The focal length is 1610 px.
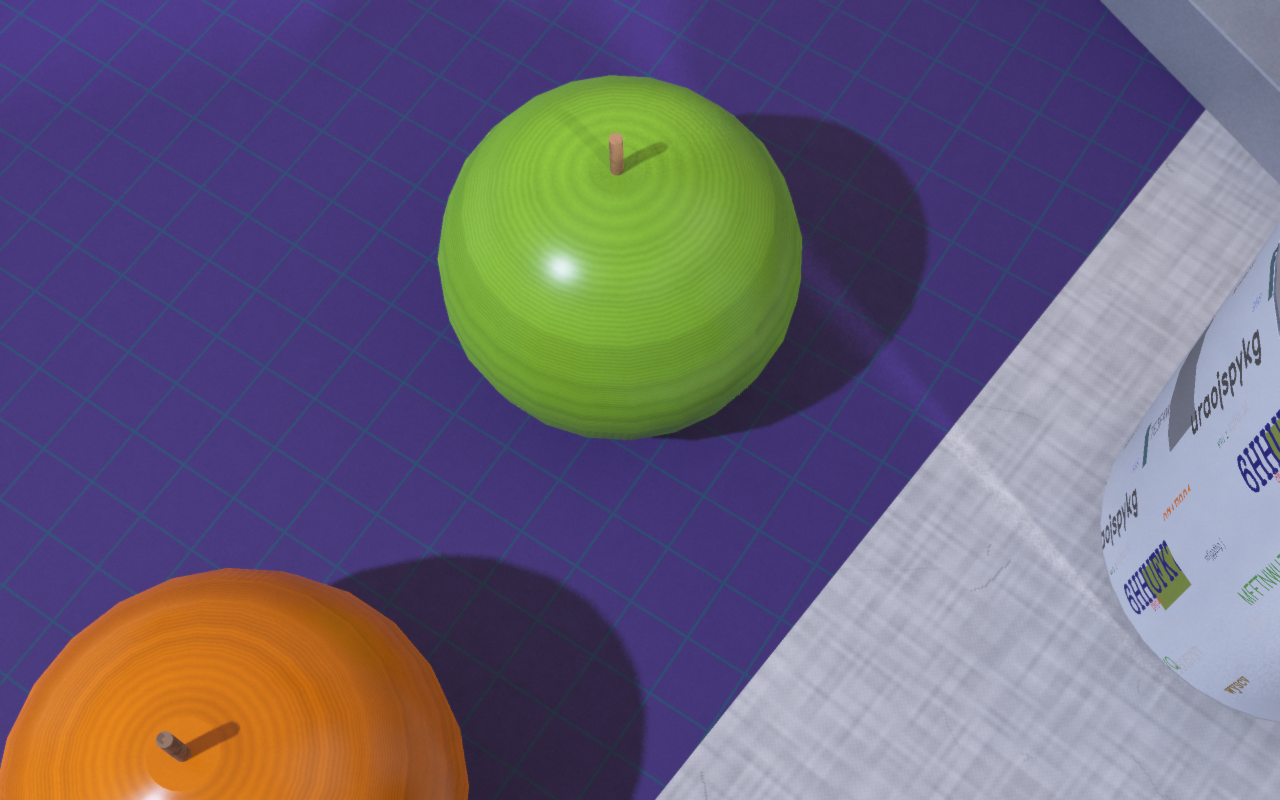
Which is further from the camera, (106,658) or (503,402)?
(503,402)

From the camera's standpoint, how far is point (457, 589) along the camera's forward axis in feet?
1.079

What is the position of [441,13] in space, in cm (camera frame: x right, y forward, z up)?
(-4.8, 38.8, 9.3)

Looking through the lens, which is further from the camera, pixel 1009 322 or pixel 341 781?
pixel 1009 322

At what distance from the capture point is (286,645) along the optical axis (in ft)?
0.840

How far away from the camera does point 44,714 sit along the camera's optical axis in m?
0.255

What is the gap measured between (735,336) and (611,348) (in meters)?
0.024

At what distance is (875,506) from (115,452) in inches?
6.36

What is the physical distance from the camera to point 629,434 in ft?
1.026

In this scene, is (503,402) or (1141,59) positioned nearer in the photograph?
(503,402)

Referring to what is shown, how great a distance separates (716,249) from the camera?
29.1 centimetres

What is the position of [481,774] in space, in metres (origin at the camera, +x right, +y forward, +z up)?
(-0.031, 0.314, -0.073)

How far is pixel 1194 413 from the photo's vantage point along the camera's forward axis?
27.1 centimetres

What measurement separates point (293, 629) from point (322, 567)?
7.3cm

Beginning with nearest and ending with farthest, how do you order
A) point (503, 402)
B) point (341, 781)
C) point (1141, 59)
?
point (341, 781), point (503, 402), point (1141, 59)

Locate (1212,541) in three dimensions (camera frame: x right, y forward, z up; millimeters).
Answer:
(97, 273, -24)

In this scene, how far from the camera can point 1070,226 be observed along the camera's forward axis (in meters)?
0.362

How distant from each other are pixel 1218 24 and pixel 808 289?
4.25 inches

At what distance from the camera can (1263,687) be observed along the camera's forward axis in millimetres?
297

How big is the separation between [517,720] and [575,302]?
87mm

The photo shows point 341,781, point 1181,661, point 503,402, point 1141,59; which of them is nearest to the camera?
point 341,781

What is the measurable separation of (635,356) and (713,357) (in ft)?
0.050

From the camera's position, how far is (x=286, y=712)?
0.248 m
